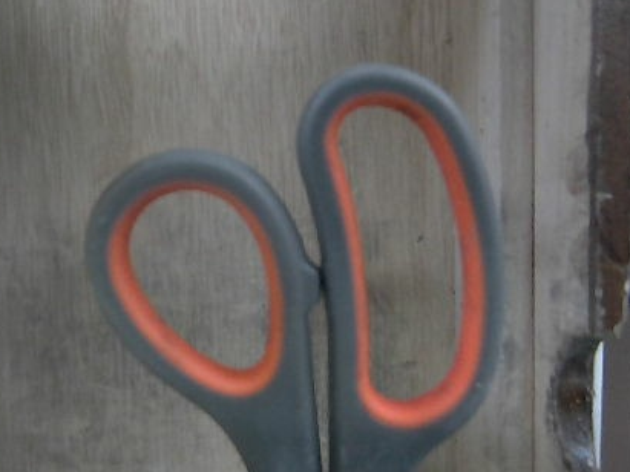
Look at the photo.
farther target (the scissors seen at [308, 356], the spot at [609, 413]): The spot at [609, 413].
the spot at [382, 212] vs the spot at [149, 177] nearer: The spot at [149, 177].
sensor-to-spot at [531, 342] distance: 200 mm.
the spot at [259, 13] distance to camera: 219 mm.
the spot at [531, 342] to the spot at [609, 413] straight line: 193 mm.
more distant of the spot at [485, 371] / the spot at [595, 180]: The spot at [595, 180].
